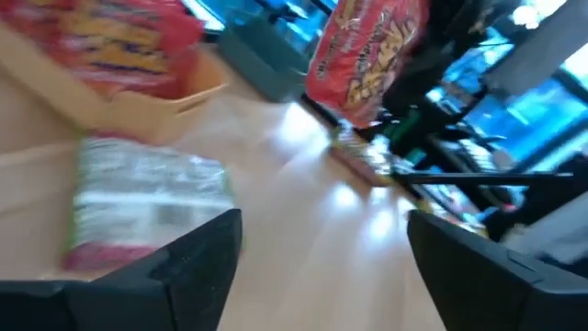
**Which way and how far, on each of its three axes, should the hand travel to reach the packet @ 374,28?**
You'd move 0.056 m to the right, 0.082 m up and 0.183 m forward.

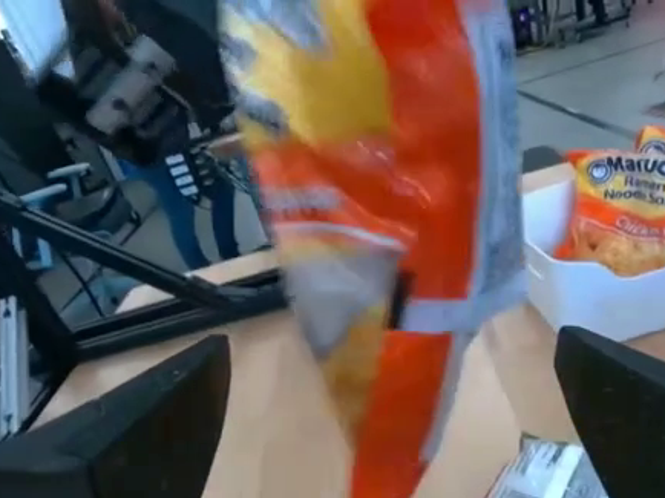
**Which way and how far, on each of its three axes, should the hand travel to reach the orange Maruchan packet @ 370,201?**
You'd move 0.006 m to the left, 0.037 m up and 0.011 m back.

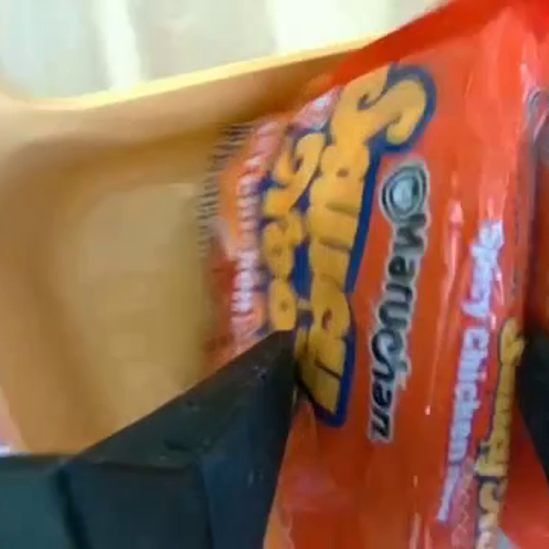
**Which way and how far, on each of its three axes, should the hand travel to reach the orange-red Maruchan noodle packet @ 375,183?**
You'd move 0.006 m to the left, 0.039 m up and 0.005 m back.

